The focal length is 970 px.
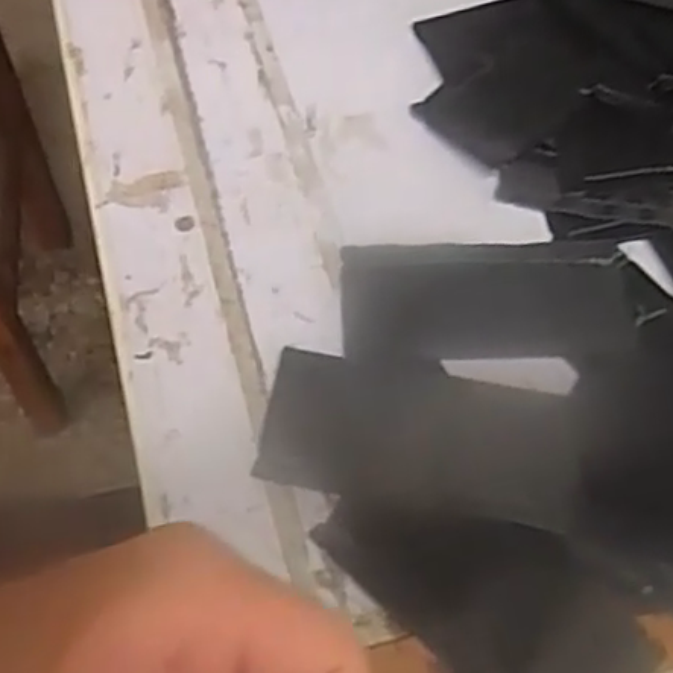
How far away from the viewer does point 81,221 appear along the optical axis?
1.423 metres

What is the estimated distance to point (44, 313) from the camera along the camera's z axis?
1246 mm

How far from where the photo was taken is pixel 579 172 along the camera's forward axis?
0.419m

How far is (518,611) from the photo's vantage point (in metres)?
0.332

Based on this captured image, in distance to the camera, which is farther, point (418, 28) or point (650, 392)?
point (418, 28)

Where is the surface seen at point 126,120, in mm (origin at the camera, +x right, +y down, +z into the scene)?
(-94, -97, 435)

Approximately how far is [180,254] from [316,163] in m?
0.076

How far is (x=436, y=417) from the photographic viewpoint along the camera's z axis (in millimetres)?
371

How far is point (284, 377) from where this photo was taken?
14.99 inches

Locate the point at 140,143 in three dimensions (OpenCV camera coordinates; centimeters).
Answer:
(-8.7, -8.5, 42.9)

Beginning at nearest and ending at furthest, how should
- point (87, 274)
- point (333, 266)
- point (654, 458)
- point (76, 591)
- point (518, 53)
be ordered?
point (76, 591) → point (654, 458) → point (333, 266) → point (518, 53) → point (87, 274)

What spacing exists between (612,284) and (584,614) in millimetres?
139

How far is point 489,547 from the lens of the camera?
0.342 m

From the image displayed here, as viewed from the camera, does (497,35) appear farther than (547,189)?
Yes

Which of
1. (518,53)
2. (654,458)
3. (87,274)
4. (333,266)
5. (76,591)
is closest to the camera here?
(76,591)

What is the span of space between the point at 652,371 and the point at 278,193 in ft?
0.564

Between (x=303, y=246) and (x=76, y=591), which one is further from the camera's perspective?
(x=303, y=246)

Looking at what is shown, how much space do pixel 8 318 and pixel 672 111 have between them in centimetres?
69.4

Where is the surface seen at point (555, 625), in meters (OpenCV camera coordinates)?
(0.074, 0.097, 0.330)

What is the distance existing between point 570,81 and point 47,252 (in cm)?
98.3

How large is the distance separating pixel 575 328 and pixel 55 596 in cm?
26.5

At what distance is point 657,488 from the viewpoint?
13.93 inches

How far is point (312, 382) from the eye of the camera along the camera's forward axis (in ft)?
1.245
